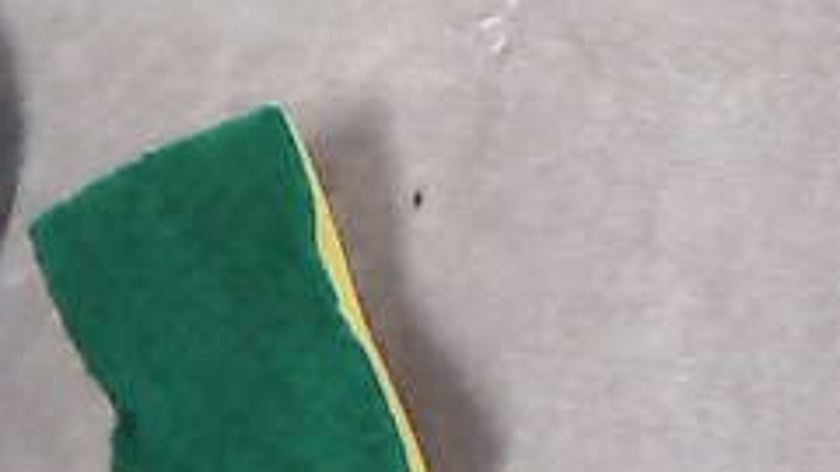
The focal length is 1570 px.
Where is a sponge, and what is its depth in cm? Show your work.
Position in the image: (267, 470)
Edges: (115, 414), (361, 322)
Size in the image = sqrt((361 - 115)**2 + (414 - 322)**2) = 263 px
Physical size ~ 5.8 cm
Distance from the camera = focal length * physical size / size in the image = 1570 * 5.8 / 263 = 34.6 cm
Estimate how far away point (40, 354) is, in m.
0.394
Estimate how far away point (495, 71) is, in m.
0.382
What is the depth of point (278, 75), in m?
0.402
